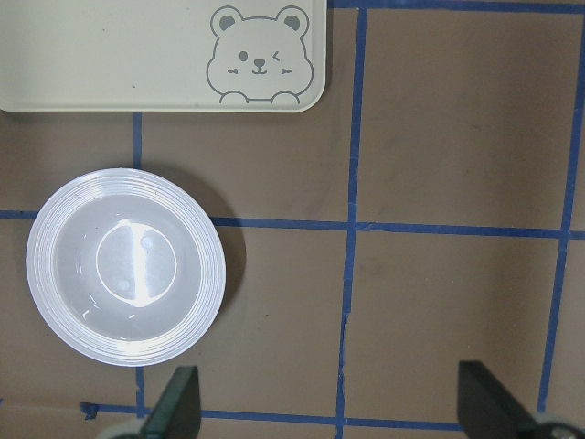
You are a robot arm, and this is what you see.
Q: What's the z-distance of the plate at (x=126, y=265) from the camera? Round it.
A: about 19 inches
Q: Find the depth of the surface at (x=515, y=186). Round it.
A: about 18 inches
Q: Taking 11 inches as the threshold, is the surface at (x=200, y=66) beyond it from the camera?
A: yes
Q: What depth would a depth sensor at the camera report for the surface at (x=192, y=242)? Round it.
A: about 18 inches
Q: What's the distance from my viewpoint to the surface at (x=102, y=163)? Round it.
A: about 19 inches
